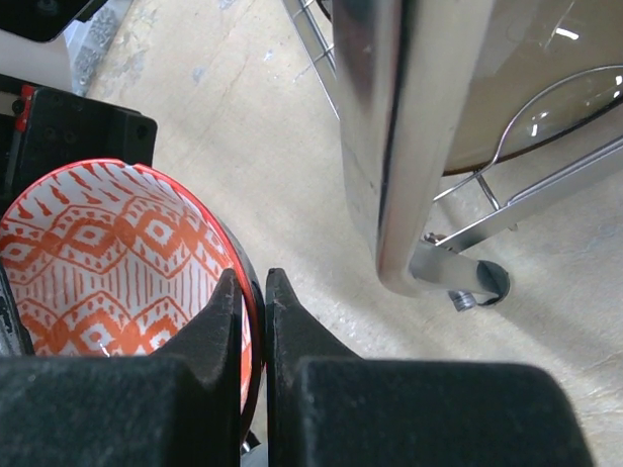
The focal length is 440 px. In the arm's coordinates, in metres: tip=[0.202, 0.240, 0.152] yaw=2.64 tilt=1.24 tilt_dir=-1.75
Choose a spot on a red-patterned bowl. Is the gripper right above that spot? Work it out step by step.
Red-patterned bowl: pixel (118, 250)
Spot straight below the gripper: (420, 298)
Error right in the picture ≈ -0.054 m
Error up in the picture ≈ 0.013 m
Picture right, in the arm's axes = (cos(yaw), sin(yaw)) = (cos(2.64), sin(2.64)) = (-0.877, 0.481)
Picture up, in the arm's axes = (-sin(yaw), cos(yaw)) = (-0.481, -0.877)
Move = error right * picture right + error up * picture up = -0.054 * (-0.877, 0.481) + 0.013 * (-0.481, -0.877) = (0.041, -0.037) m
Target = tip + move = (0.202, 0.240) + (0.041, -0.037) = (0.243, 0.203) m
Length of the move = sqrt(0.041^2 + (-0.037)^2) = 0.055 m
Lined up (within 0.02 m)? 0.055 >= 0.02, so no
